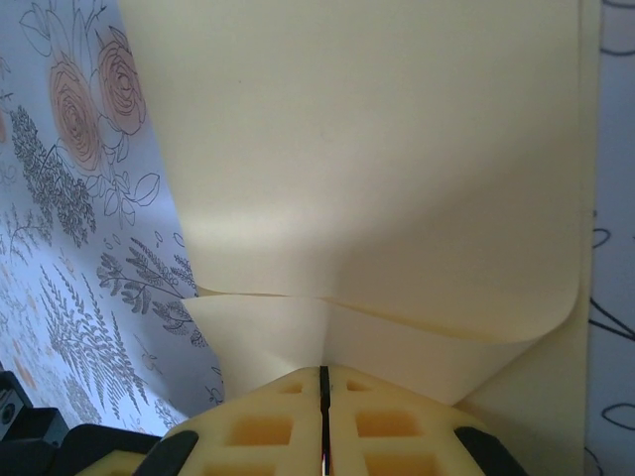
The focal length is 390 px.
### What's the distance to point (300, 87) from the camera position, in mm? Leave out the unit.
74

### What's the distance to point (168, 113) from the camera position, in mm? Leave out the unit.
103

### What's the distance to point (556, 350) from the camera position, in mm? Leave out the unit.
59

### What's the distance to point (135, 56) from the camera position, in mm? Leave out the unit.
105

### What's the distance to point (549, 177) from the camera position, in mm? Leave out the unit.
52

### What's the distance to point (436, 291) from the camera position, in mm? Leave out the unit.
69

